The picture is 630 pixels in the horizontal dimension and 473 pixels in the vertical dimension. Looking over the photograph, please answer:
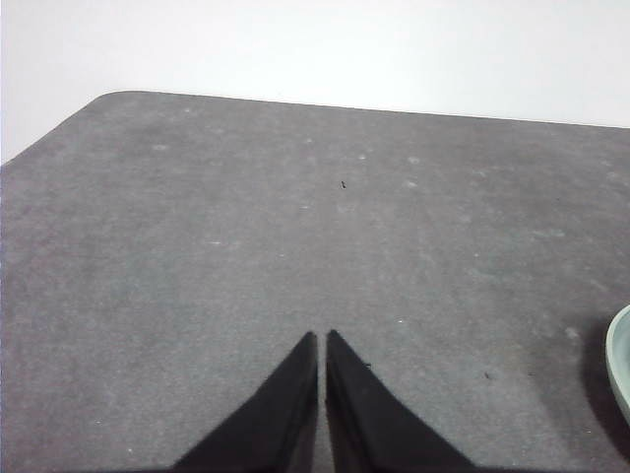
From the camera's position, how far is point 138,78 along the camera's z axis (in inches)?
26.28

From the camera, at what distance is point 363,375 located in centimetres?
9.5

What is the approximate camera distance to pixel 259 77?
0.676m

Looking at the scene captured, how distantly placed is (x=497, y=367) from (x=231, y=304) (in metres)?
0.175

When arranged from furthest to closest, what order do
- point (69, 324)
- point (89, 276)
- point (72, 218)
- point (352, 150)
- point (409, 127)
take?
point (409, 127) > point (352, 150) > point (72, 218) > point (89, 276) > point (69, 324)

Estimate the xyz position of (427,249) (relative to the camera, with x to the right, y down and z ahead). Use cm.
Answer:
(9.0, 1.1, 38.3)

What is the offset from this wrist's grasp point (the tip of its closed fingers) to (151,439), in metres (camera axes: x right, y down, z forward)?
(-0.084, 0.069, 0.095)

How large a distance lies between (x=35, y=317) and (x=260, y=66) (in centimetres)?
50.1

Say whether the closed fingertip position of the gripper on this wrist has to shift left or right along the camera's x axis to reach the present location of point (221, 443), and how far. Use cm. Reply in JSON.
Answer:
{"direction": "left", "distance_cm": 1.7}

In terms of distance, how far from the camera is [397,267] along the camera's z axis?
0.357 meters

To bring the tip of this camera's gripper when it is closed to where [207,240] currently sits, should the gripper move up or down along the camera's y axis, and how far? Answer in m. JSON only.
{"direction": "up", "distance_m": 0.026}

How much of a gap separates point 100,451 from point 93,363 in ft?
0.189

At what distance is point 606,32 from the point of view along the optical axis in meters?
0.663

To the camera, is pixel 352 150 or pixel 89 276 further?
pixel 352 150

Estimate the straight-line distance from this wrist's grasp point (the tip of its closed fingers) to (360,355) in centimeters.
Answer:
15.9

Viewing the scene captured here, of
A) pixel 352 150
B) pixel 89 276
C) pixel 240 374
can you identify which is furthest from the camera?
pixel 352 150

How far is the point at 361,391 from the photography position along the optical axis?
0.088 metres

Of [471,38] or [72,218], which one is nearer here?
[72,218]

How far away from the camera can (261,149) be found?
537 millimetres

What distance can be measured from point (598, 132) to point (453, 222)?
0.446 meters

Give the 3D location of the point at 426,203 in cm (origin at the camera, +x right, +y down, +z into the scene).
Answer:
(10.7, -3.4, 45.7)

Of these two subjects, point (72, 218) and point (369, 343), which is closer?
point (369, 343)

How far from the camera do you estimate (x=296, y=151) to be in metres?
0.541

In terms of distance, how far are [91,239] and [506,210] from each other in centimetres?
38.6

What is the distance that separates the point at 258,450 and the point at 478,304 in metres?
0.284

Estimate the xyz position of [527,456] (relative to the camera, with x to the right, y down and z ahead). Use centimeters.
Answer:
(10.4, 11.2, 22.8)

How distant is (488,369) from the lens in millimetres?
275
